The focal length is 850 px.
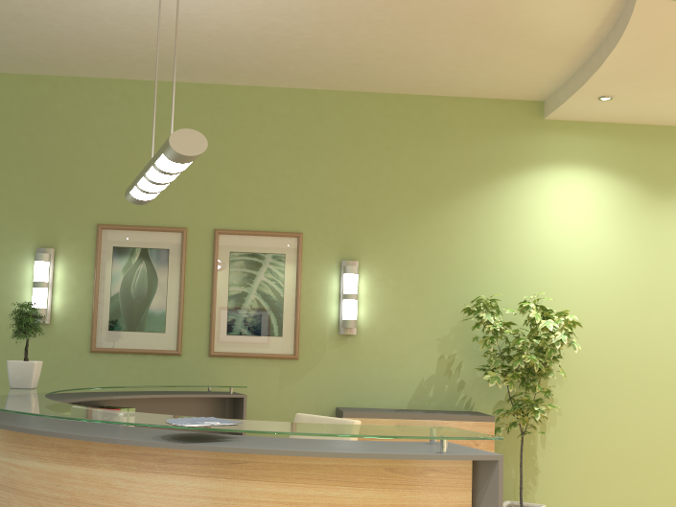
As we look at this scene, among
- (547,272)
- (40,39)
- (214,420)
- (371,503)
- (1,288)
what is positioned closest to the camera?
(371,503)

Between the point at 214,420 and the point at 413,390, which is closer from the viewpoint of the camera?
the point at 214,420

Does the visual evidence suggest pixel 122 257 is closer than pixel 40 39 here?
No

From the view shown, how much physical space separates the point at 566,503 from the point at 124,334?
3.70 meters

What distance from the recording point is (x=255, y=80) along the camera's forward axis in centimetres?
669

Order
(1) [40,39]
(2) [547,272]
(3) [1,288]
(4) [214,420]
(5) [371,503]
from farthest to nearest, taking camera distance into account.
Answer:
(2) [547,272] > (3) [1,288] > (1) [40,39] > (4) [214,420] > (5) [371,503]

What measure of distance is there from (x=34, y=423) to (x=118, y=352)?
3094 mm

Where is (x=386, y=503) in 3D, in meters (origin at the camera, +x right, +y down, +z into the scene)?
(0.17, 0.85, 2.88)

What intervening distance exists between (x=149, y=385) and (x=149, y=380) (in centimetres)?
93

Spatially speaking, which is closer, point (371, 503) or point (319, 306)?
point (371, 503)

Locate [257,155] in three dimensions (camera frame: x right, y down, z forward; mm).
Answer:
(-642, -778, 6757)

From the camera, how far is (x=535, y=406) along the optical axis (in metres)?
6.44

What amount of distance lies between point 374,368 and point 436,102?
2.21 metres

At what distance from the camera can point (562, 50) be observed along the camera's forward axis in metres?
5.91

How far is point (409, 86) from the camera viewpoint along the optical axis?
6765 millimetres

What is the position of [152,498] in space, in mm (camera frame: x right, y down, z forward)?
(-652, 866, 2952)

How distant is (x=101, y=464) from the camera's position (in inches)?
120

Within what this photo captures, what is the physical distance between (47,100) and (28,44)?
0.71 m

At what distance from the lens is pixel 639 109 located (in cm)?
675

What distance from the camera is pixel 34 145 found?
6561mm

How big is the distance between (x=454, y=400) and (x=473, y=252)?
1181mm

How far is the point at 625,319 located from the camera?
22.8 feet

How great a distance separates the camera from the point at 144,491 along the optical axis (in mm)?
2967
